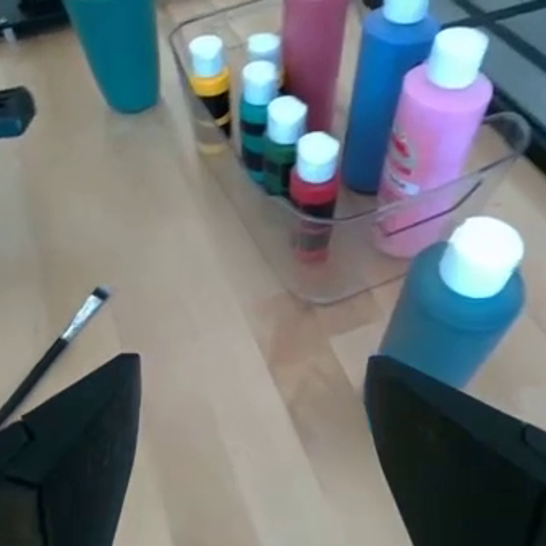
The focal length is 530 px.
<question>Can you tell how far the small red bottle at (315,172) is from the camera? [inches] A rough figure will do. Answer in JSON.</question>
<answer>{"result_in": 14}</answer>
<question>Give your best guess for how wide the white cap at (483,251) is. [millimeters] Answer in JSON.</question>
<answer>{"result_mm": 28}</answer>
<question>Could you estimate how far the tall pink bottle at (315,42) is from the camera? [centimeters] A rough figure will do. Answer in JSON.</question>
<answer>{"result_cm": 41}</answer>
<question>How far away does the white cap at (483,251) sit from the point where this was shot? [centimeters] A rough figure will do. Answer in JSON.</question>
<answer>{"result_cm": 21}</answer>
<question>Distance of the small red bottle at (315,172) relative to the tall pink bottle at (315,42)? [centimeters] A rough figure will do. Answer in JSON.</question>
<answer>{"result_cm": 13}</answer>
